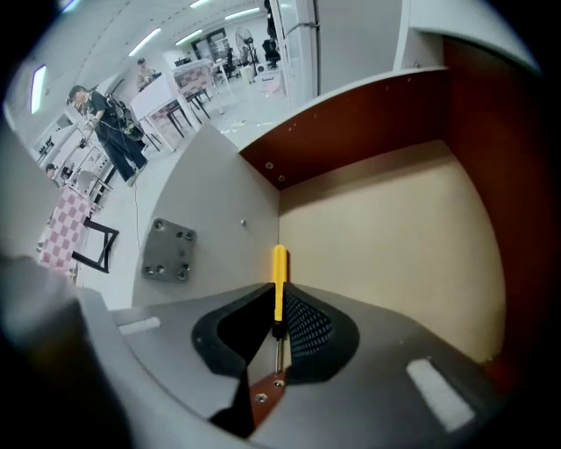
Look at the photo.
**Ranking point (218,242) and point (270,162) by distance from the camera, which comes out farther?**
point (270,162)

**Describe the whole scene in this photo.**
A gripper with black fingertips holds a yellow-handled tool at an open drawer or box with a pale base, reddish-brown panels and a white side. Behind it is a bright white room with long ceiling lights, tables and seats. A person in dark clothes stands on the left, and another person is farther back.

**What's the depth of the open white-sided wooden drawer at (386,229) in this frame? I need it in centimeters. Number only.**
11.5

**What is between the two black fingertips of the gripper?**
A tool with a yellow handle

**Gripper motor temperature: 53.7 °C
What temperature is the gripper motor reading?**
The gripper motor reads 53.7 °C.

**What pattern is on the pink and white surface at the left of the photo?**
Checkered

